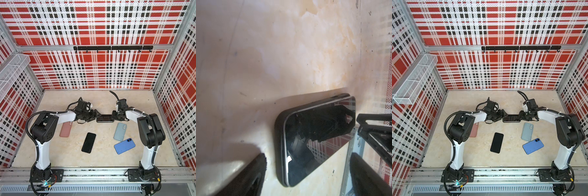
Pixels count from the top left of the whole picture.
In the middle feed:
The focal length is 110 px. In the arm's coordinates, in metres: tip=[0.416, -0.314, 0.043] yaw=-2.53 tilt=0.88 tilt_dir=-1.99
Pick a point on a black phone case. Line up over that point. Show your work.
Black phone case: at (279, 132)
Going straight down, the gripper lands at: (294, 153)
Offset right in the picture ~ -0.014 m
Offset up in the picture ~ 0.022 m
Picture right, in the arm's axes = (cos(yaw), sin(yaw)) = (cos(-2.53), sin(-2.53)) = (-0.819, -0.574)
Picture up, in the arm's axes = (-sin(yaw), cos(yaw)) = (0.574, -0.819)
Move = offset right * picture right + offset up * picture up = -0.014 * (-0.819, -0.574) + 0.022 * (0.574, -0.819) = (0.024, -0.010) m
Target = tip + move = (0.416, -0.314) + (0.024, -0.010) = (0.440, -0.324) m
Length of the move = sqrt(0.024**2 + (-0.010)**2) = 0.026 m
Lined up already (within 0.02 m)? 0.026 >= 0.02, so no
